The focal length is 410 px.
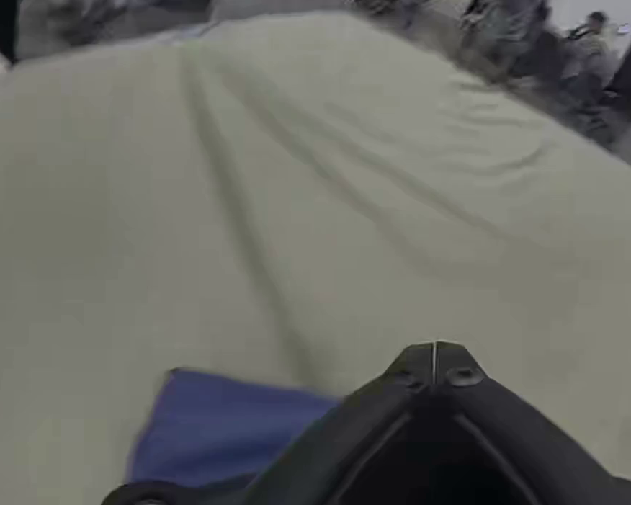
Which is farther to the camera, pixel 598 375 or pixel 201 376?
pixel 598 375

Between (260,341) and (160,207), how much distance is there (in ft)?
0.528

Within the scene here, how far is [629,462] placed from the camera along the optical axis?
285mm

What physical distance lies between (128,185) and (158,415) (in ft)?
0.741

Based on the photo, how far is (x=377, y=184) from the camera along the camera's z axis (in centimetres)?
51.5

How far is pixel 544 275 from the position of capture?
47.4 cm

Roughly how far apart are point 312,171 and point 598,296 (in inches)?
16.60

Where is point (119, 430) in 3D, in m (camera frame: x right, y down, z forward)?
(-0.129, 0.115, 0.237)

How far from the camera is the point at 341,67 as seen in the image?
2.596 feet

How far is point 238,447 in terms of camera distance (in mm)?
245

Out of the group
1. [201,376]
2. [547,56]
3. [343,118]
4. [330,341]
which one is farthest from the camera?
[547,56]

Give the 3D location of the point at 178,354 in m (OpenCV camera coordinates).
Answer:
(-0.100, 0.074, 0.289)

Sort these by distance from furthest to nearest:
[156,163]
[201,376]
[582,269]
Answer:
1. [582,269]
2. [156,163]
3. [201,376]

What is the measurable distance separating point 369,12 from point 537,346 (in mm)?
4587

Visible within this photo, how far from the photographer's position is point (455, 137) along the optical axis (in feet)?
2.339

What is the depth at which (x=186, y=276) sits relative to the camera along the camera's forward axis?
337 millimetres

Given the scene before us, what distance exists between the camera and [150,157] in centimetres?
41.9

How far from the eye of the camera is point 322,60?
0.780 metres

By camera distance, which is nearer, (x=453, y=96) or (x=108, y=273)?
(x=108, y=273)

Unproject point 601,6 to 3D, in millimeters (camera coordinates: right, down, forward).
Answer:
(4392, -3827, 4506)

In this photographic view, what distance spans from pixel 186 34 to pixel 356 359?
65.3cm

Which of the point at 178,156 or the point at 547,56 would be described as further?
the point at 547,56

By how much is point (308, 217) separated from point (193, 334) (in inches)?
7.24
